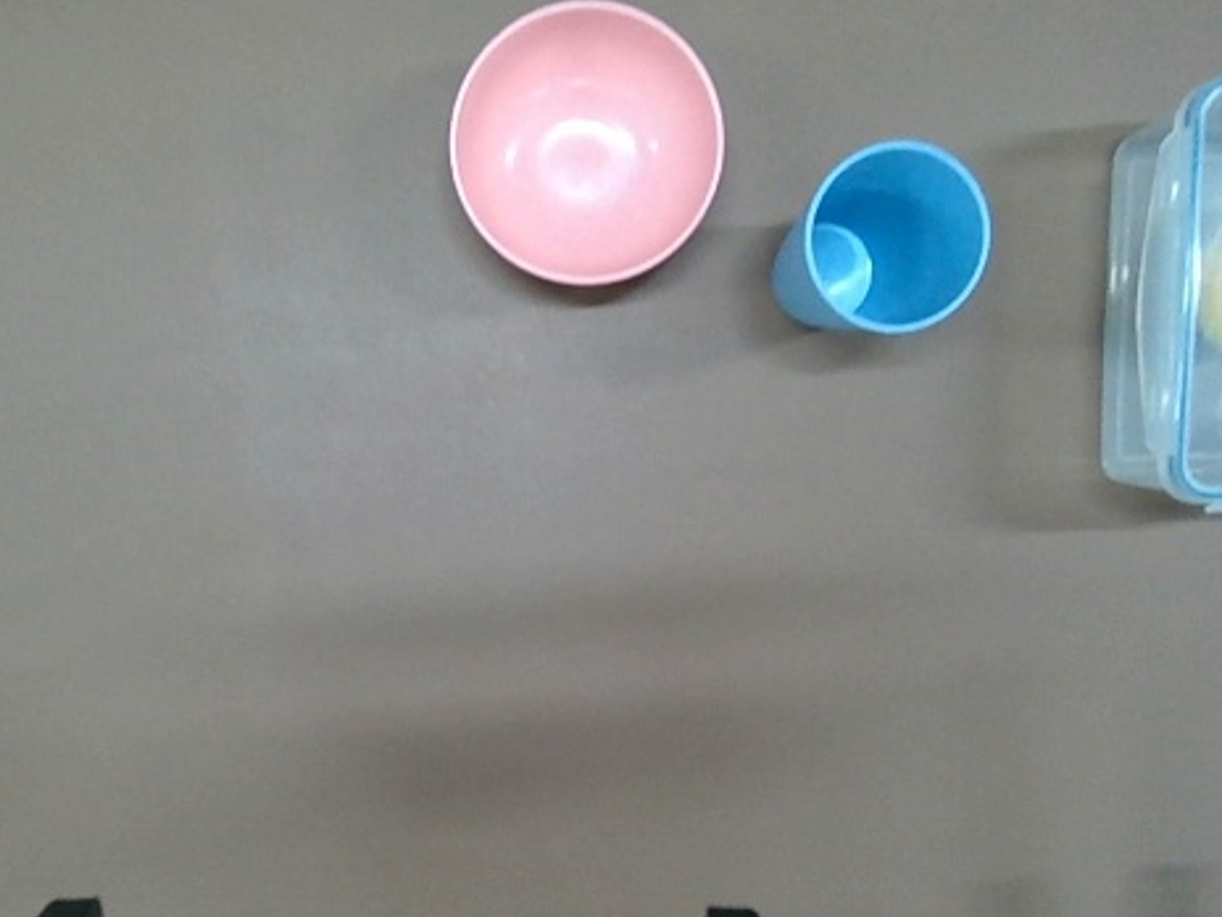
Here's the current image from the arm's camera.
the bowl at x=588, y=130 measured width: 0.135 meters
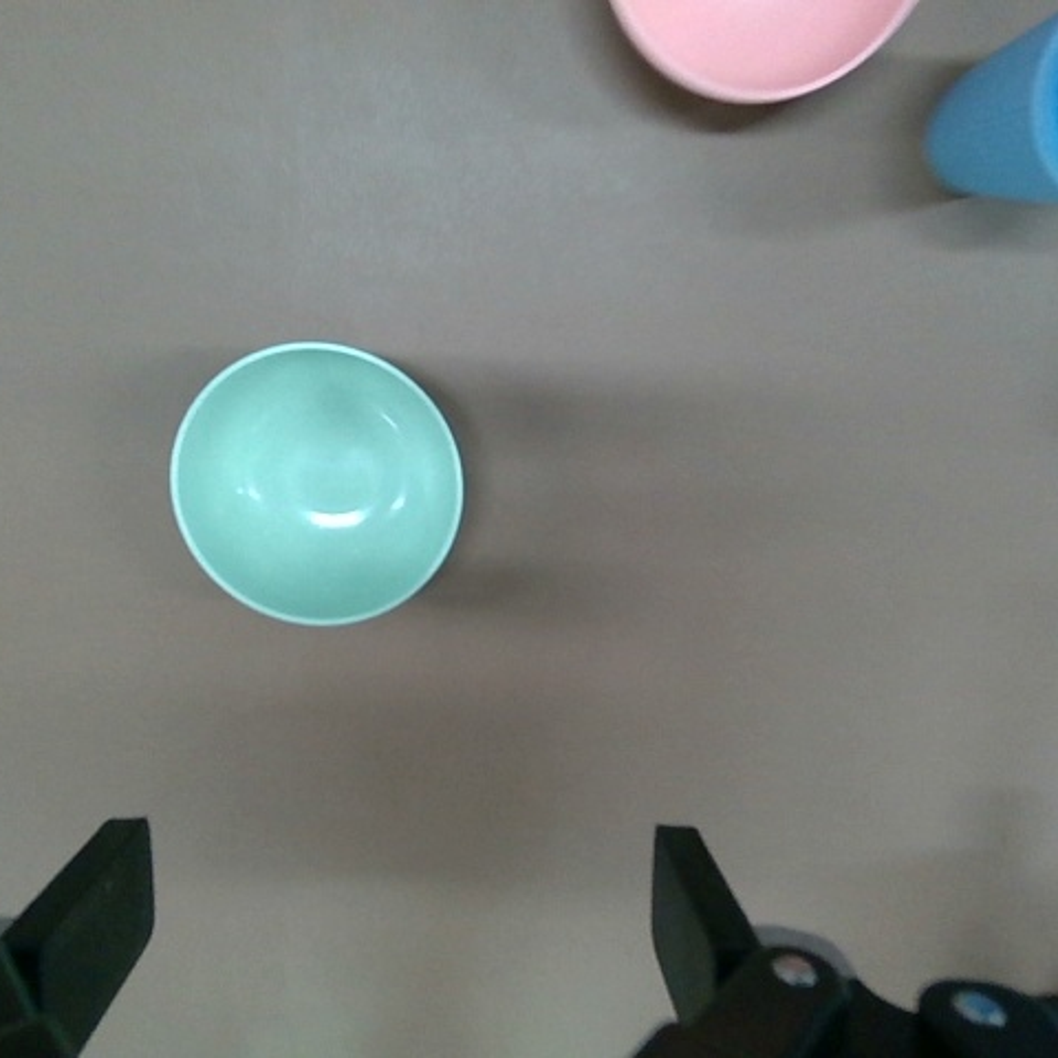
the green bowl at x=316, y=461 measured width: 0.135 meters
